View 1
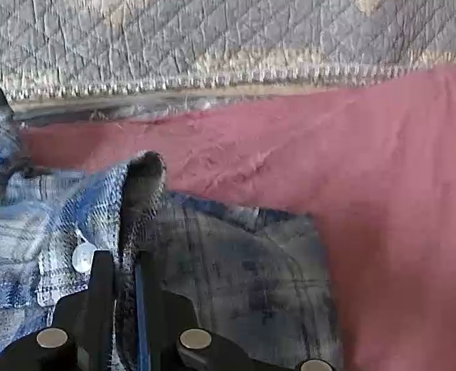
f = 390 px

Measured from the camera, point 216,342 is 3 inches away.
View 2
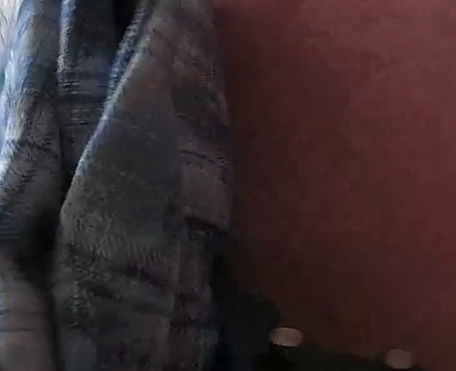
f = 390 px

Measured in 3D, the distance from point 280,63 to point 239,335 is 4 inches.
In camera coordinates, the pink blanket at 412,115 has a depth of 5 inches.
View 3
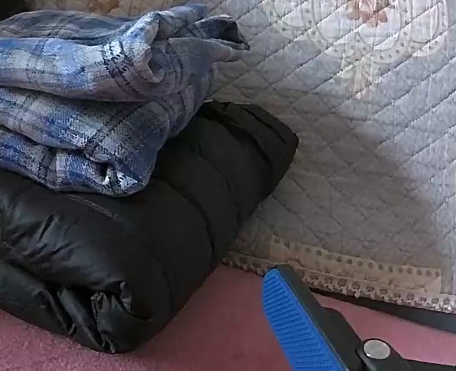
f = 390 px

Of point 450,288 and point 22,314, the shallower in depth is point 22,314.
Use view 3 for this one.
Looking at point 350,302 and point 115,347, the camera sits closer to point 115,347.
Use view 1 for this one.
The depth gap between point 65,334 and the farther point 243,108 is 13 inches.
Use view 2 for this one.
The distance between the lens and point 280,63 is 6 inches.
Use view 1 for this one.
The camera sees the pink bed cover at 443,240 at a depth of 10 inches.
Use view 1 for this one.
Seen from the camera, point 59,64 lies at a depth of 14 inches.
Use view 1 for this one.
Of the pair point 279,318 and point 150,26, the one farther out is point 150,26.
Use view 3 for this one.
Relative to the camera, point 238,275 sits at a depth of 11 inches.
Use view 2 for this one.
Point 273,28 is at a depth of 6 inches.
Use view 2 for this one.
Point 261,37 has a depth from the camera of 7 inches.
